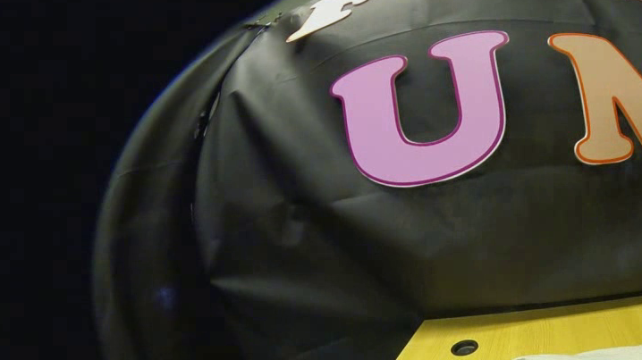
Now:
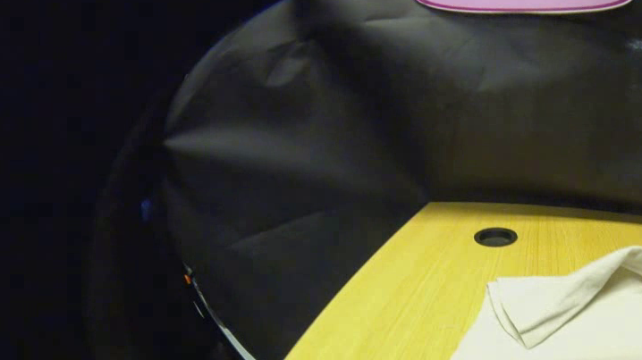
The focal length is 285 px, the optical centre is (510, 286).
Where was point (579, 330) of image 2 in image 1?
out of view
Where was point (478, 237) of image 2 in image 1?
[454, 349]
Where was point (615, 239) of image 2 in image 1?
[546, 336]
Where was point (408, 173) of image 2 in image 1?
[402, 306]
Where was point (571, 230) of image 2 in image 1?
[514, 333]
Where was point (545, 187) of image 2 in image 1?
[494, 304]
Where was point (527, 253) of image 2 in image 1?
[482, 357]
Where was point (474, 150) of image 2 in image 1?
[439, 289]
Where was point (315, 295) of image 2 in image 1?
out of view
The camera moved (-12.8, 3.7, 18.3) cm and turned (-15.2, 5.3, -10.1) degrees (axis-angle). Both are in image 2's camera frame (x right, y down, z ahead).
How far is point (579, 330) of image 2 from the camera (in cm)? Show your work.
In image 1: out of view, so can't triangulate
Depth ≈ 20.1 cm
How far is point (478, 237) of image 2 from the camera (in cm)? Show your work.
In image 1: (454, 349)
Lens distortion: too large to triangulate
Depth ≈ 33.8 cm
